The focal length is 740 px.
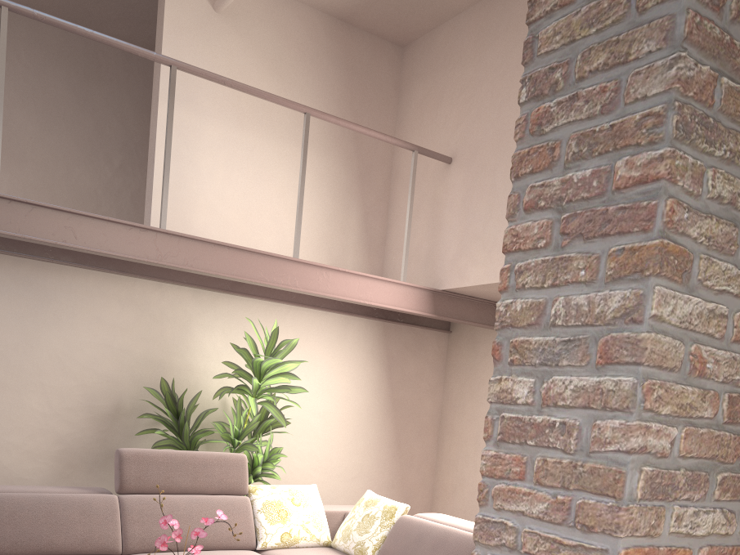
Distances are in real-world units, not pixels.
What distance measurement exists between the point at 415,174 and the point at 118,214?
9.52 ft

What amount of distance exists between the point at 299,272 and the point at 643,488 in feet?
13.1

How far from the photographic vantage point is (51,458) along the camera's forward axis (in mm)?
4781

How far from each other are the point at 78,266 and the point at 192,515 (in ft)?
6.00

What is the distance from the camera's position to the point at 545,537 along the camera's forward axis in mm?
1360

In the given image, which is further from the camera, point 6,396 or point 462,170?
point 462,170

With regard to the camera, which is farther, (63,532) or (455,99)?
(455,99)

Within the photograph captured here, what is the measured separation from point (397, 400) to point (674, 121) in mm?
5095

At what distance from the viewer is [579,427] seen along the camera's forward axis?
1356 mm

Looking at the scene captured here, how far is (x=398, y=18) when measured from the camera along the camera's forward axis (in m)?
6.29

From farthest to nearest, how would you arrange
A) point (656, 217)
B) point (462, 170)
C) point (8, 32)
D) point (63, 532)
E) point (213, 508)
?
point (8, 32), point (462, 170), point (213, 508), point (63, 532), point (656, 217)

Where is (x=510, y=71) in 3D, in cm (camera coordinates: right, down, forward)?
(96, -134, 548)

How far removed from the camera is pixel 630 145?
55.3 inches

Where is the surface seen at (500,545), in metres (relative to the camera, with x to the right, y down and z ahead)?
(0.27, 0.55, 1.46)

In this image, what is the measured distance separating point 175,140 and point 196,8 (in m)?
0.91

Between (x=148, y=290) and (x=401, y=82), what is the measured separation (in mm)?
2792

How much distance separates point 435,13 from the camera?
6.15 m

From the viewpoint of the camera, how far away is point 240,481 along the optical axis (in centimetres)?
446

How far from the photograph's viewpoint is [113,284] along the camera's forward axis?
5.14 metres

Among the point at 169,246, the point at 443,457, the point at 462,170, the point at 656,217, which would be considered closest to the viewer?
the point at 656,217

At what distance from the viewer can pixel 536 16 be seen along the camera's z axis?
1.69m

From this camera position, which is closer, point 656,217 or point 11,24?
point 656,217

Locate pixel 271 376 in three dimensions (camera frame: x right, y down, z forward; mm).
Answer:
(-657, 646, 4946)
